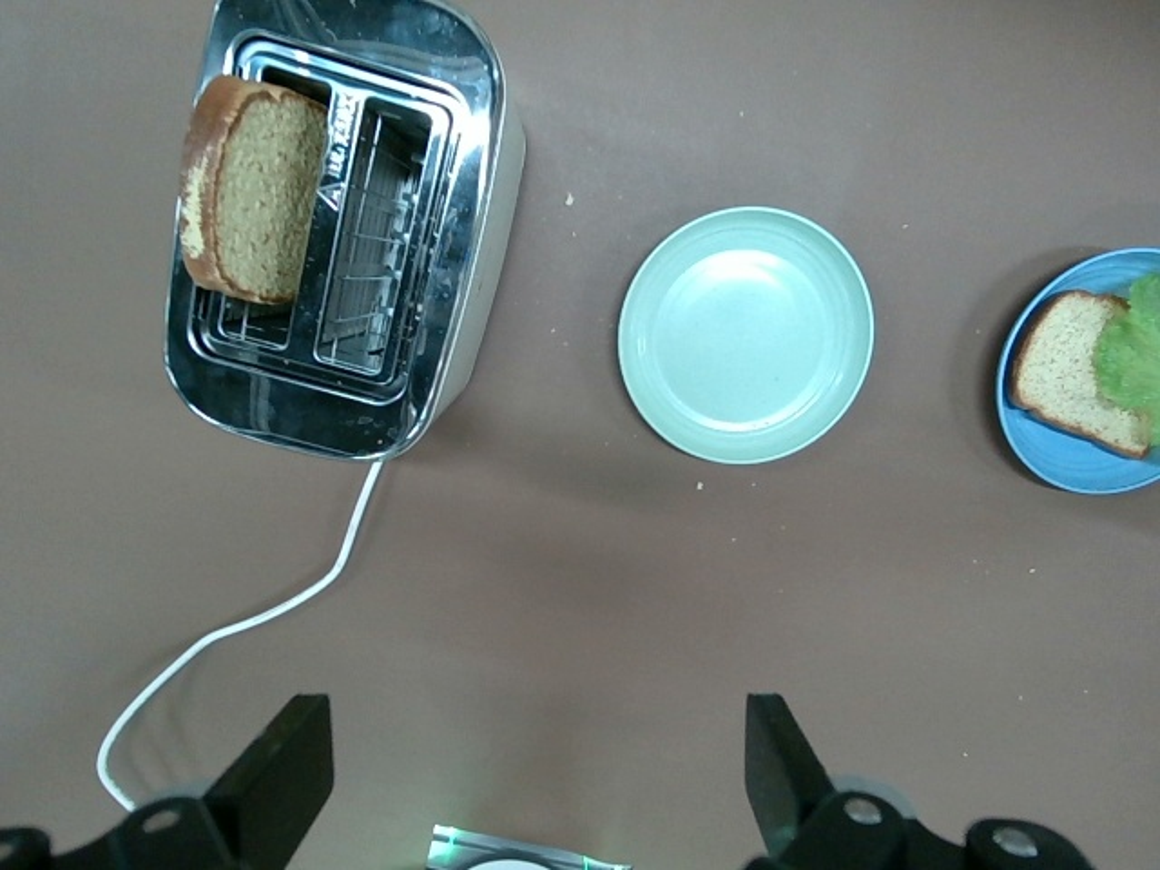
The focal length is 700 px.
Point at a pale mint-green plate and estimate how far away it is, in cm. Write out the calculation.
Position in the image: (747, 318)
Endpoints: (745, 207), (745, 463)
Size in the image = 463 - 207 = 256 px
Actual size ≈ 20.0 cm
Depth = focal length × actual size / size in the image = 700 × 20.0 / 256 = 54.7 cm
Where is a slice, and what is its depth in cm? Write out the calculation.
Position in the image: (256, 140)
Endpoints: (227, 295), (266, 84)
Size in the image = √((266 - 227)² + (295 - 84)²) = 215 px
Actual size ≈ 10.1 cm
Depth = focal length × actual size / size in the image = 700 × 10.1 / 215 = 32.9 cm
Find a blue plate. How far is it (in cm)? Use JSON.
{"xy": [1077, 466], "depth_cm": 58.7}
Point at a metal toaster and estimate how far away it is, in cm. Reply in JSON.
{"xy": [345, 372], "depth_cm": 38.6}
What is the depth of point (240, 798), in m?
0.113
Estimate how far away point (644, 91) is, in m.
0.526
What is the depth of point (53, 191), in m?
0.532
